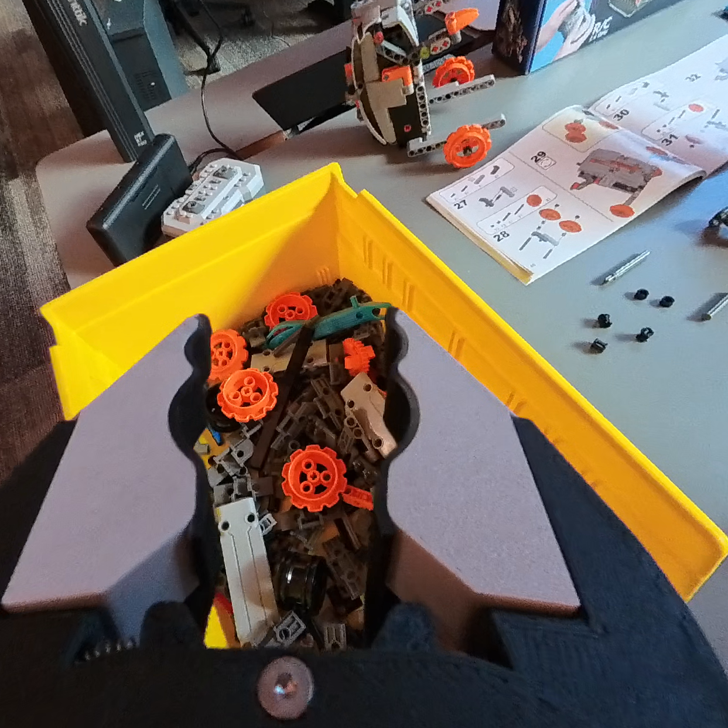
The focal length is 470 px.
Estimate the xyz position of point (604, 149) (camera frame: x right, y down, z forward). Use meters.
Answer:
(0.197, -0.181, 0.429)

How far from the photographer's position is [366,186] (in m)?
0.452

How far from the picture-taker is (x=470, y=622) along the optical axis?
0.217 ft

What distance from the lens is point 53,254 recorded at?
1.457m

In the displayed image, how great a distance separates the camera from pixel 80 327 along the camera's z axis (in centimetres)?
28.4

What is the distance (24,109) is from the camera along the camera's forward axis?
1976 mm

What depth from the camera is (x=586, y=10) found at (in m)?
0.499

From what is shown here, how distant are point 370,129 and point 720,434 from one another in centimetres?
39.7

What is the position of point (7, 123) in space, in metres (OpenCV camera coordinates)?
(-1.627, -1.097, 1.925)

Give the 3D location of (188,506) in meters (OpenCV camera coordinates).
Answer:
(-0.028, 0.023, 0.072)

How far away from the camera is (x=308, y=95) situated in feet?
1.779

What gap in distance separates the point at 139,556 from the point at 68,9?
51.9 cm

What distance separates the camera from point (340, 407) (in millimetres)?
308

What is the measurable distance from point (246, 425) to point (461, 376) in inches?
9.19

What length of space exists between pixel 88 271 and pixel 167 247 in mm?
194

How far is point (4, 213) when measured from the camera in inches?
62.81

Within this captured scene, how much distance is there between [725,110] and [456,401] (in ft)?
1.700

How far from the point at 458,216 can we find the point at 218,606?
1.148 feet
